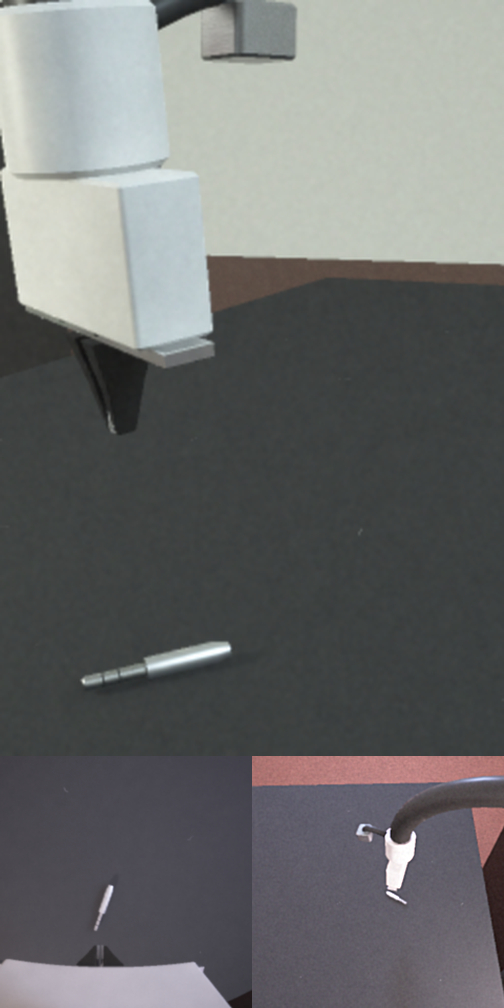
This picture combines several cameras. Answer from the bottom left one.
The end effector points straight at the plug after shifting four millimetres to the right and seven millimetres up.
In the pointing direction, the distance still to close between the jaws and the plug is one hundred thirteen millimetres.
